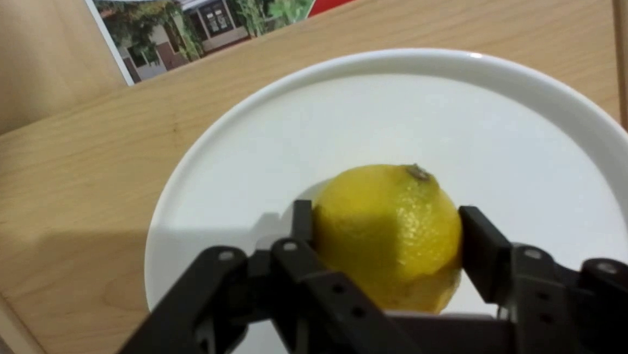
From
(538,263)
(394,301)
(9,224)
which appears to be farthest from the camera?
(9,224)

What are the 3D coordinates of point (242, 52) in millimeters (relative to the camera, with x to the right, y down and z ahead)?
(-35, -60, 193)

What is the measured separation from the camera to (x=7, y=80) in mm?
241

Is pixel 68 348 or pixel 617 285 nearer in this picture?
pixel 617 285

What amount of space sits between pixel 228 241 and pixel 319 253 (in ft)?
0.277

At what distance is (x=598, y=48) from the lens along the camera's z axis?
0.548 ft

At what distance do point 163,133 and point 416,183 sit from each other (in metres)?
0.135

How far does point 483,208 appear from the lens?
0.660 ft

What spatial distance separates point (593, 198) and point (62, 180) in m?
0.277

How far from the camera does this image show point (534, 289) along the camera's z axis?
0.098 metres

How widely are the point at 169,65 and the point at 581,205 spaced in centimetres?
22.8

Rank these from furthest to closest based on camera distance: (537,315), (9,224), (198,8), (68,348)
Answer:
(68,348)
(9,224)
(198,8)
(537,315)

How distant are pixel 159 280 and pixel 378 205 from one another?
145 millimetres

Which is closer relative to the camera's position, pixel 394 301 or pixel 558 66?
pixel 394 301

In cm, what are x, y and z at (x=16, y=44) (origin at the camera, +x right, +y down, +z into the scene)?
(-17.2, -7.6, 23.2)

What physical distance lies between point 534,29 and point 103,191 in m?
0.233

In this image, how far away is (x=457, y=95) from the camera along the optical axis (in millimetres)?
180

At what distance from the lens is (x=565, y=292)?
0.098 meters

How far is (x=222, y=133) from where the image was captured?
0.198 m

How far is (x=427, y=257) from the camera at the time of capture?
0.143 m

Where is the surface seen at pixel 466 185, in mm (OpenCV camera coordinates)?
(76, 4, 198)

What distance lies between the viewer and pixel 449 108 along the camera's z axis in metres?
0.184

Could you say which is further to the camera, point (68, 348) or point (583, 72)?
point (68, 348)
